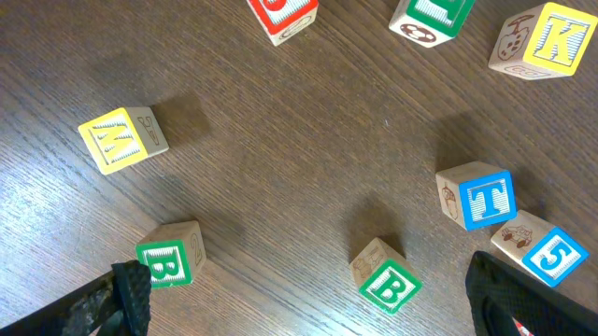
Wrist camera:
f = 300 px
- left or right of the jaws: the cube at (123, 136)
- The answer is left.
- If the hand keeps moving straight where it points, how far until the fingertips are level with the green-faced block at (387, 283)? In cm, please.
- 6.5 centimeters from the fingertips.
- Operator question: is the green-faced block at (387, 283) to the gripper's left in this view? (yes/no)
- no
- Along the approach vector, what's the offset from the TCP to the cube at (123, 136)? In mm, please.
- Around 87 millimeters forward.
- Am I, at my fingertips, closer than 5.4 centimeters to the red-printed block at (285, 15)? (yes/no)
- no
